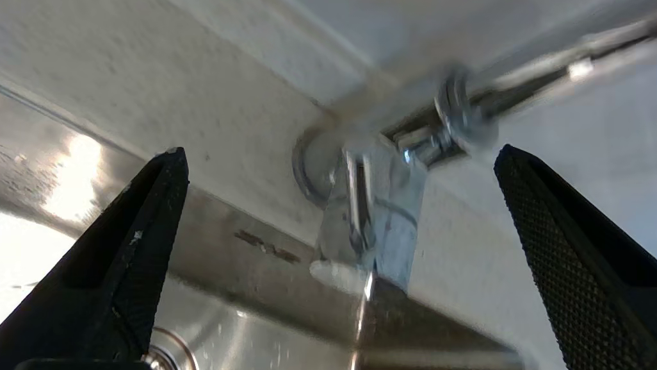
Please tell me the depth of the point at x=11, y=217 as seen from the camera.
[1] 18.1 inches
[2] 12.2 inches
Answer: [2]
The point at x=250, y=331 is how far from the camera?
[1] 31.2 inches
[2] 59.9 inches
[3] 16.3 inches
[4] 8.5 inches
Answer: [3]
How far does the camera sit from the point at x=44, y=299?
[1] 0.3 inches
[2] 1.2 inches
[3] 2.6 inches
[4] 0.6 inches
Answer: [3]
